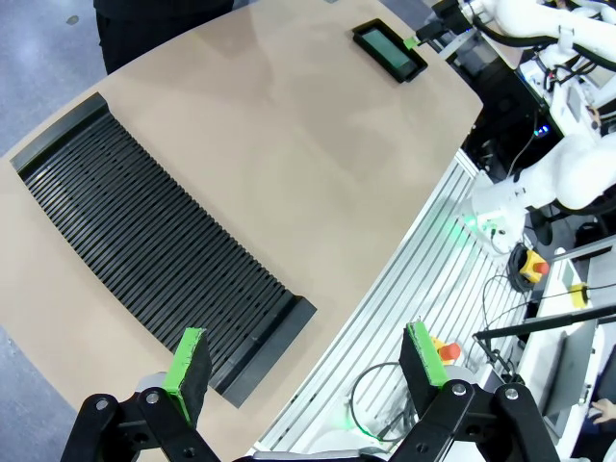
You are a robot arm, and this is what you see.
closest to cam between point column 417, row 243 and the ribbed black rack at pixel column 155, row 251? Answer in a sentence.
The ribbed black rack at pixel column 155, row 251 is closer to the camera.
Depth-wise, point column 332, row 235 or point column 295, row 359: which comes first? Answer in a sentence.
Point column 295, row 359 is in front.
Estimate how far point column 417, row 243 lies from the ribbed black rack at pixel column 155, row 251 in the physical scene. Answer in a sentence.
My estimate is 64.0 centimeters.
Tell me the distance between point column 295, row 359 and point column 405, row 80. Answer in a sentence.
That's roughly 66.8 centimeters.
